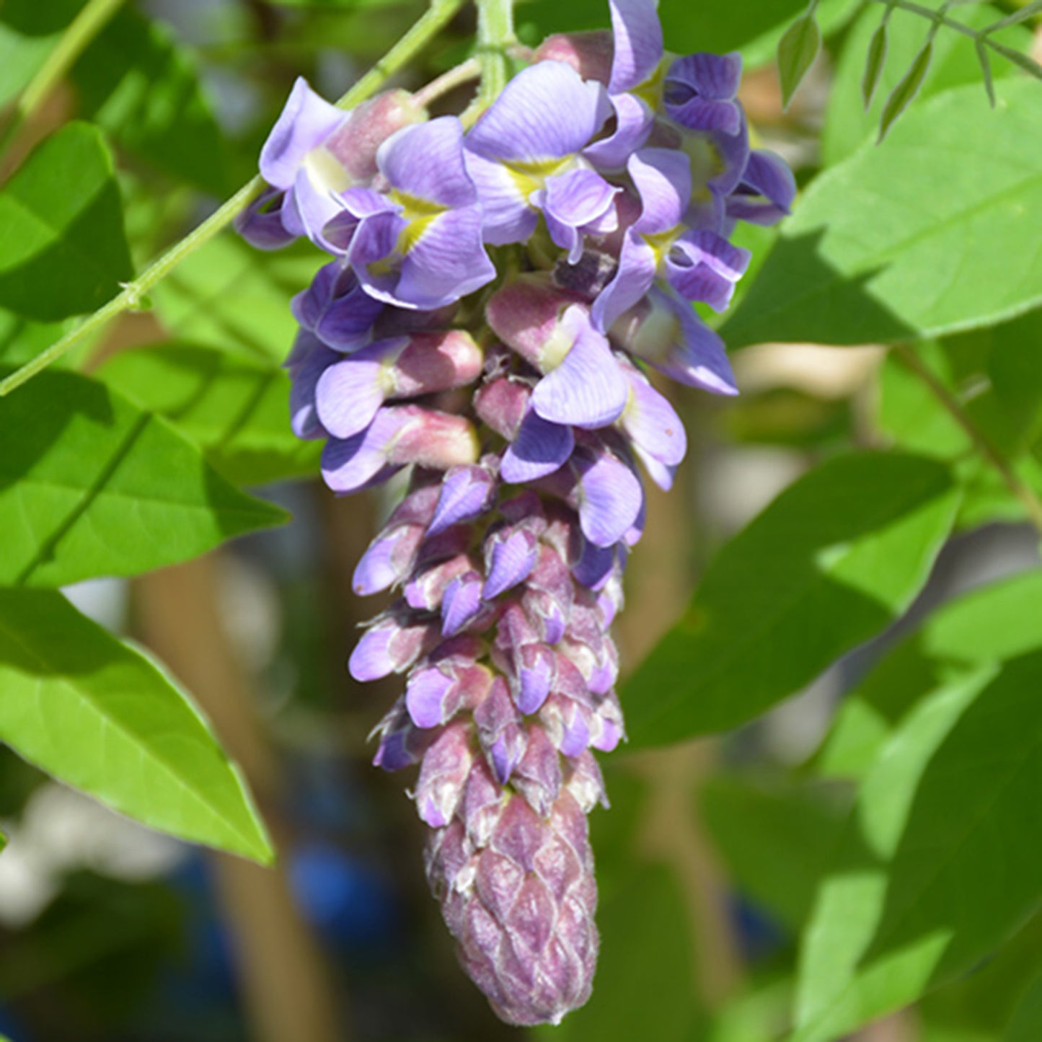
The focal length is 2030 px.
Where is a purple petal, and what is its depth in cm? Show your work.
Position in the image: (541, 116)
Edges: (467, 146), (603, 91)
Apparent size = √((603 - 467)² + (146 - 91)²) = 147 px
Physical size ≈ 1.7 cm
Depth = focal length × physical size / apparent size = 2030 × 1.7 / 147 = 23.5 cm
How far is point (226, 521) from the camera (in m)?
0.265
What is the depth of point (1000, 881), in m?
0.294
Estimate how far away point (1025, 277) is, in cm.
26.7
